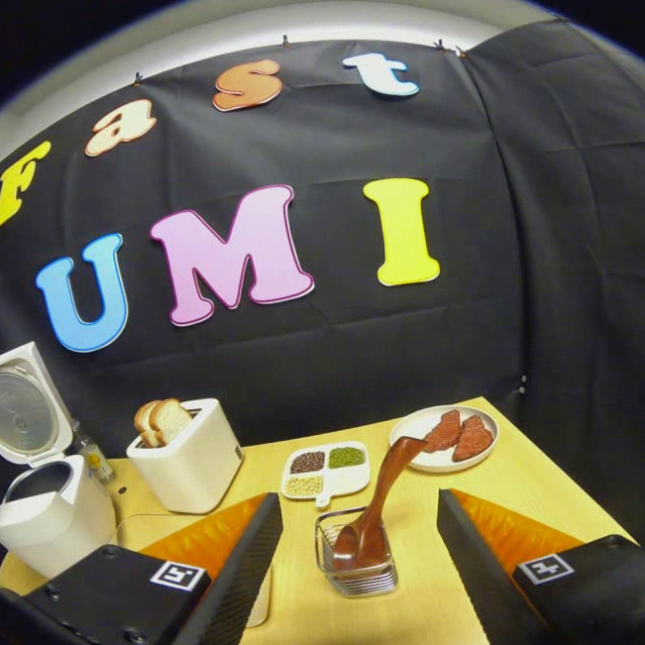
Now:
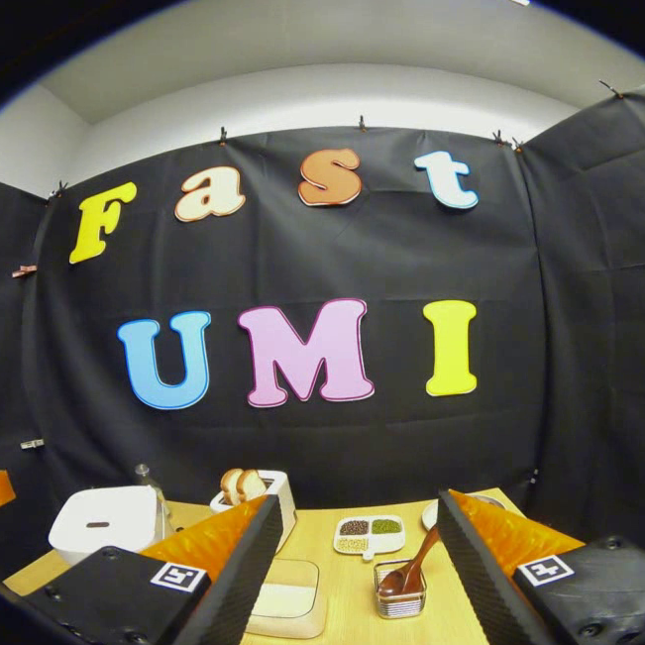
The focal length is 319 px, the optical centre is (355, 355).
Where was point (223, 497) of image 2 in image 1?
[141, 440]
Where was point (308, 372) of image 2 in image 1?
[233, 273]
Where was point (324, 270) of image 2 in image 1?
[243, 166]
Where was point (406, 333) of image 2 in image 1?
[345, 215]
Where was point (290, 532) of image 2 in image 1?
[234, 478]
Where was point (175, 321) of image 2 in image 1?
[88, 251]
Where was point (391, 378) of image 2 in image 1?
[333, 267]
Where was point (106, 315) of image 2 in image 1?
[24, 267]
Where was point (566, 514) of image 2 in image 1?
[565, 433]
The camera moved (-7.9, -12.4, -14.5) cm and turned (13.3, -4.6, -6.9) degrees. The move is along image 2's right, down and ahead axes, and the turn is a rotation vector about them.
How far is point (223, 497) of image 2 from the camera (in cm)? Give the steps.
Match in image 1: (141, 440)
Lens distortion: too large to triangulate
Depth ~ 57.5 cm
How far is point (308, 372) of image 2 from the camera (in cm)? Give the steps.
Match in image 1: (233, 273)
Lens distortion: too large to triangulate
Depth ~ 87.1 cm
